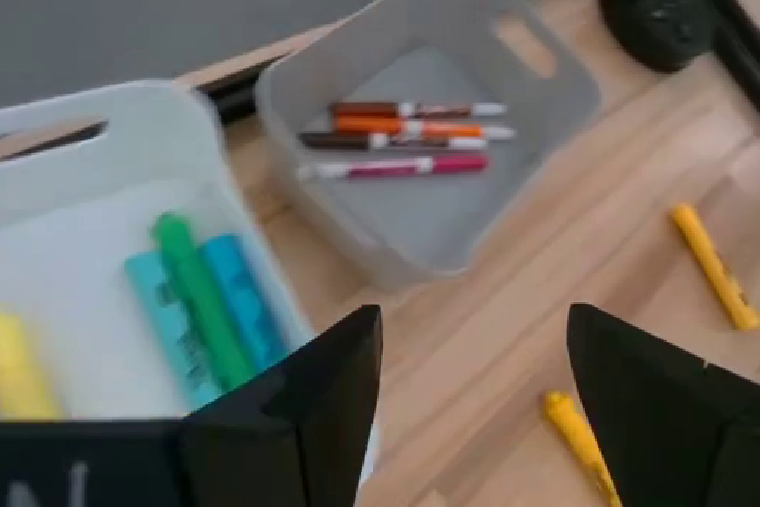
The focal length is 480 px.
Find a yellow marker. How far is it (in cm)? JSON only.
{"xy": [744, 314], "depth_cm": 40.3}
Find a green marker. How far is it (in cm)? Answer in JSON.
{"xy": [190, 277], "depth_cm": 24.3}
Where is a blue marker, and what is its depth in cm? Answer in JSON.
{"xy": [177, 336], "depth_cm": 23.1}
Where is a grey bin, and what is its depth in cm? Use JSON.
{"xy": [420, 50], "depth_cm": 36.8}
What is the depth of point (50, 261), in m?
0.235
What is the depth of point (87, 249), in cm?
24.2
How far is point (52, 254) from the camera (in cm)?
23.6
